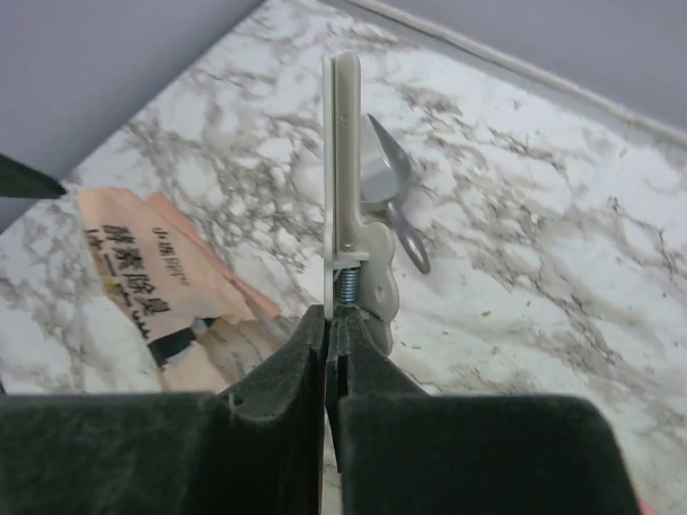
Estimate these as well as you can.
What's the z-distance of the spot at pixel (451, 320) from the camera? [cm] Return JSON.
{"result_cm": 44.4}
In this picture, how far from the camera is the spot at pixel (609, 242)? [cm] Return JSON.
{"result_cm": 43.7}
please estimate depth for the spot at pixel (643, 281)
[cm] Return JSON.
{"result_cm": 41.3}
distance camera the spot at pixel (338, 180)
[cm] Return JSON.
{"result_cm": 15.3}
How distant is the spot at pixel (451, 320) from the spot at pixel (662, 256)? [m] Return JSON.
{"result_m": 0.212}
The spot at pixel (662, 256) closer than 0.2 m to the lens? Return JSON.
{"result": false}
